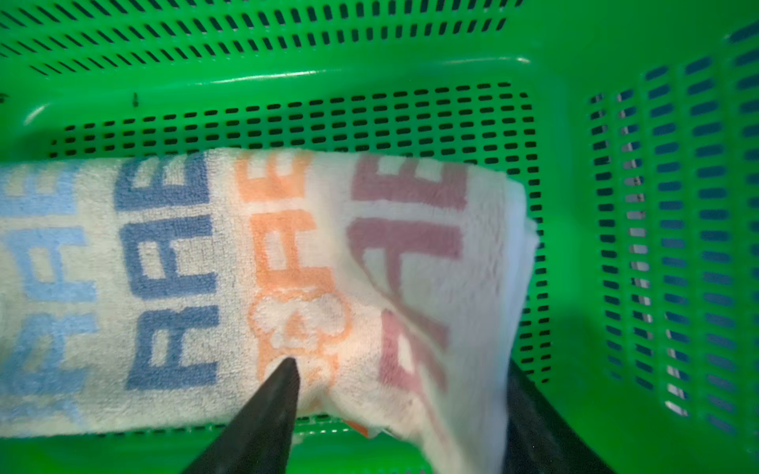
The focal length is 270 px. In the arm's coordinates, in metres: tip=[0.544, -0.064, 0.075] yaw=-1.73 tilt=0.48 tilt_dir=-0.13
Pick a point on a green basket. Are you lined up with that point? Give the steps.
Green basket: at (599, 97)
Going straight down, the gripper lands at: (379, 339)
Error right in the picture ≈ 0.103 m
Error up in the picture ≈ 0.103 m
Picture right, in the arm's axes = (cos(yaw), sin(yaw)) = (cos(-1.73), sin(-1.73)) = (-0.159, -0.987)
Picture up, in the arm's axes = (-sin(yaw), cos(yaw)) = (0.987, -0.159)
Move = error right * picture right + error up * picture up = 0.103 * (-0.159, -0.987) + 0.103 * (0.987, -0.159) = (0.085, -0.118) m
Goal = tip + move = (0.544, -0.064) + (0.085, -0.118) = (0.629, -0.182) m
Length of the move = sqrt(0.085^2 + (-0.118)^2) = 0.145 m
Lined up (within 0.02 m)? 0.145 >= 0.02, so no
